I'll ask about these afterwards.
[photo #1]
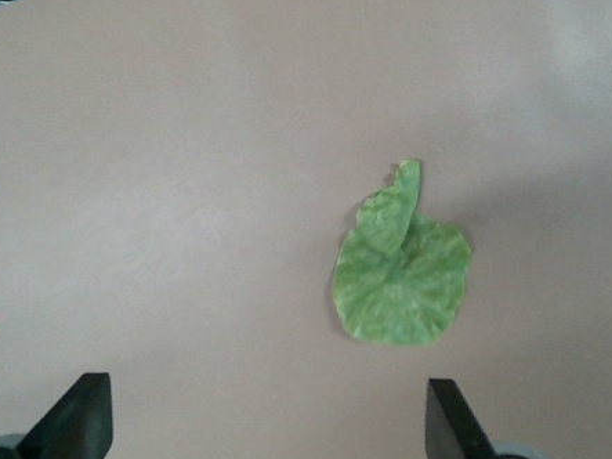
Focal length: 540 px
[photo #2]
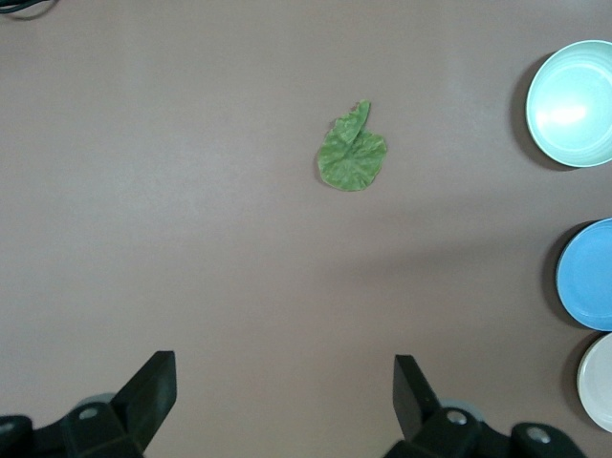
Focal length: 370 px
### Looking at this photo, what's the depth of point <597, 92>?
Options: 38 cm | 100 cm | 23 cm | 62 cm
62 cm

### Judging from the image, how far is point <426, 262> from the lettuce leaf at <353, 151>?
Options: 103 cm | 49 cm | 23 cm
23 cm

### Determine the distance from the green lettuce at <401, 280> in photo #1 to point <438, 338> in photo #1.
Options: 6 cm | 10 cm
6 cm

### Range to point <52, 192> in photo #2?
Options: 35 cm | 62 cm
62 cm

